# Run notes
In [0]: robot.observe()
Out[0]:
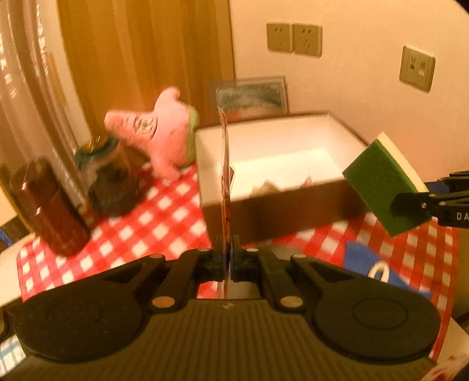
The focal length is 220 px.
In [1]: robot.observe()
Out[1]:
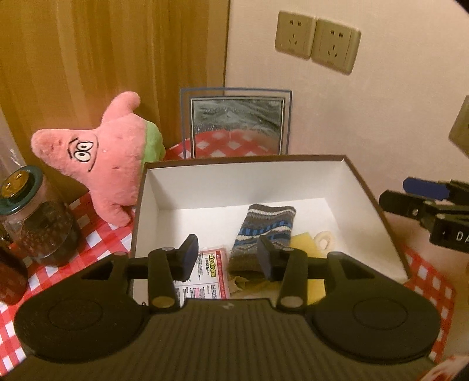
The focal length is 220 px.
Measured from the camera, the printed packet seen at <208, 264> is 32.0 centimeters away.
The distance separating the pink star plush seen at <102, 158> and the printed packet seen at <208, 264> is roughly 23.1 centimeters.
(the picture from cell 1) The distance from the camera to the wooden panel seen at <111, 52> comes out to 28.8 centimeters.
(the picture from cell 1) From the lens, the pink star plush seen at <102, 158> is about 29.6 centimeters away.
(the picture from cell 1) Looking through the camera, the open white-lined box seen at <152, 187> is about 33.9 centimeters away.
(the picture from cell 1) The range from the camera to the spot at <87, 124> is 33.2 centimeters.
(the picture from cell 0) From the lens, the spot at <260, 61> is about 59.9 centimeters away.
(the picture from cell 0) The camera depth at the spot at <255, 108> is 57.6 centimeters.
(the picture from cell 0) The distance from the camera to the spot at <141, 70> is 45.2 centimeters.
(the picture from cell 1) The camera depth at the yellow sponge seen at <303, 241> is 32.1 centimeters.
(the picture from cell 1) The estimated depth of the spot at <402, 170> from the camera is 31.6 centimeters.
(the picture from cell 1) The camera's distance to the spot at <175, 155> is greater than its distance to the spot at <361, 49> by 23.7 centimeters.
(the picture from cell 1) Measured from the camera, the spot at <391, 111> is 28.6 centimeters away.
